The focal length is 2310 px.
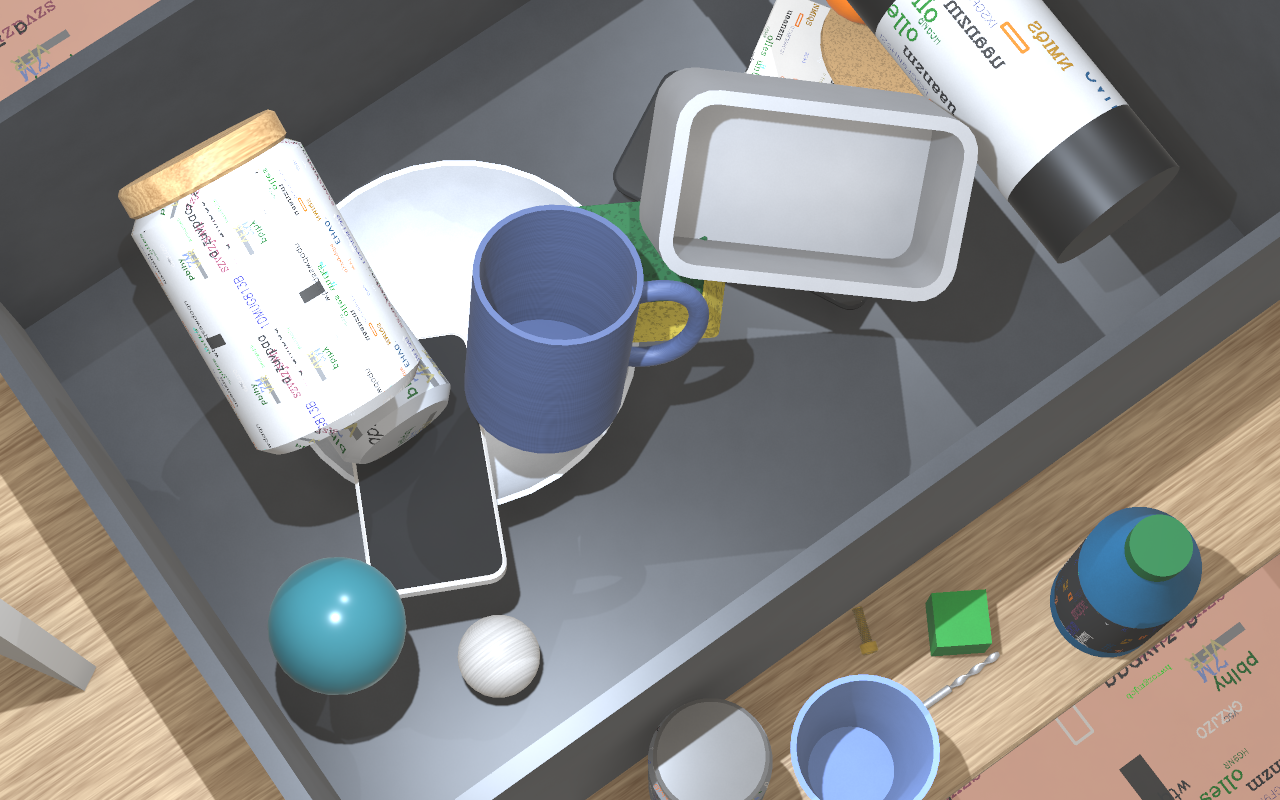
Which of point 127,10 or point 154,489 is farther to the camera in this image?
point 127,10

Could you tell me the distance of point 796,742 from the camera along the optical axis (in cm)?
112.4

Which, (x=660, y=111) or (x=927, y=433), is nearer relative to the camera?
(x=660, y=111)

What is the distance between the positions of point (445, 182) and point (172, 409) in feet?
0.640

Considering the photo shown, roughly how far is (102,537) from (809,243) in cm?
41.3

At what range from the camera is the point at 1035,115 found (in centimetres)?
112.8

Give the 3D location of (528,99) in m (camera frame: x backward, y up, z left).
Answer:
(-1.310, 0.171, 0.063)

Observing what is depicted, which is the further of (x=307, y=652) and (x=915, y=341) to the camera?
(x=915, y=341)

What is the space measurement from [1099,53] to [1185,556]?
345 mm

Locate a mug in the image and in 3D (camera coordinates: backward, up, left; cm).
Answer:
(561, 298), at (-114.8, 5.1, 3.9)

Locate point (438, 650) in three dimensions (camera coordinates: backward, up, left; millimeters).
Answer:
(-1223, -133, 107)

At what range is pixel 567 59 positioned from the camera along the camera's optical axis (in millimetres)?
1317

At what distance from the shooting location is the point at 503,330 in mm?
1051

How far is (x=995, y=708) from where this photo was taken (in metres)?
1.216

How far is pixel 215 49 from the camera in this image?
1.143 meters

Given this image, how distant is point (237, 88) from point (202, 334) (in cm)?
20.0

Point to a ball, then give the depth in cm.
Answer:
[336,625], 108.7 cm

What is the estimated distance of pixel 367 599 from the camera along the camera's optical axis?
109.6 centimetres

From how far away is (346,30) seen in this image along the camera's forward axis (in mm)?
1215
